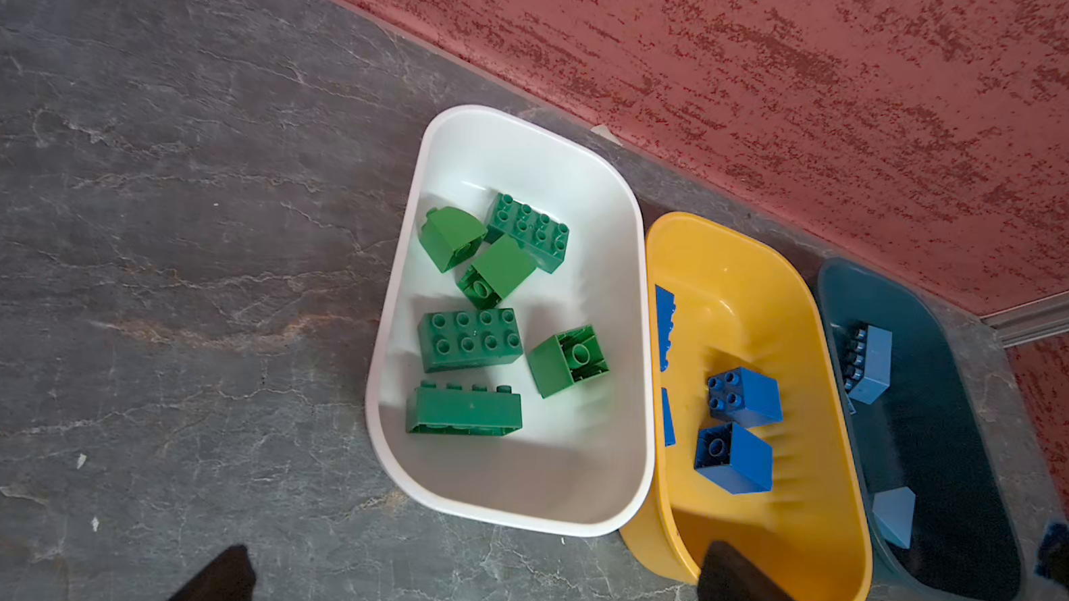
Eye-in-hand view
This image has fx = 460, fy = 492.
- If the photo were cut along a vertical line running between the blue brick near (x=744, y=399) and the green brick near (x=464, y=340), which piece would hold the blue brick near (x=744, y=399), the left or right one?
- Right.
- After trading the spots of the green brick near (x=464, y=340) and the blue brick near (x=744, y=399), which way would the green brick near (x=464, y=340) have moved in the picture, left or right?
- Right.
